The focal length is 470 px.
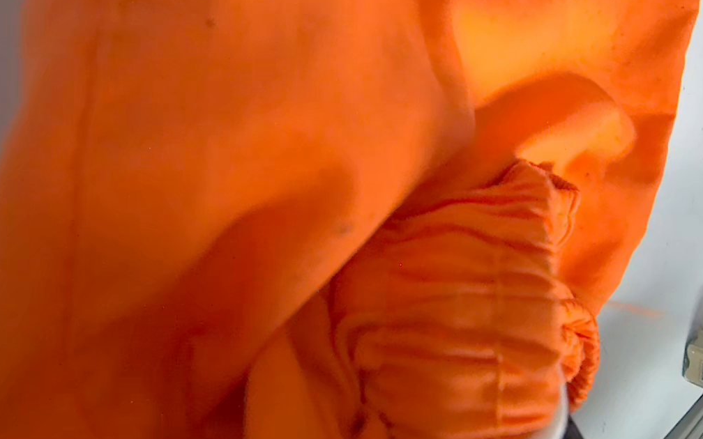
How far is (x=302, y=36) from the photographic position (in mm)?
91

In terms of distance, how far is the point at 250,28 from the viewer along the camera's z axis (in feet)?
0.284

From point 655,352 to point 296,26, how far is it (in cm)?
45.8

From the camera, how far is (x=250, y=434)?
0.302ft

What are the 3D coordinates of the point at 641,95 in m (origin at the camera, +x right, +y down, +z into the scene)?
(0.145, -0.058, 0.214)

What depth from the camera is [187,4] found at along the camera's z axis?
83 millimetres

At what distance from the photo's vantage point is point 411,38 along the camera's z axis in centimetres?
11.2

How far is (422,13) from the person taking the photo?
11.6cm

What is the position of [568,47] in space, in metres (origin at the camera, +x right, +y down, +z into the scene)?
(0.087, -0.065, 0.173)

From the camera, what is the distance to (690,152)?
0.384 meters

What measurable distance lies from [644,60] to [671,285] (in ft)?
0.924

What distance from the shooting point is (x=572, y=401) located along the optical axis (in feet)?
0.555

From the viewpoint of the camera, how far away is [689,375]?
1.614 ft

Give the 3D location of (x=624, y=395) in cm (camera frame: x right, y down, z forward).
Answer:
(22.4, 13.3, 37.8)
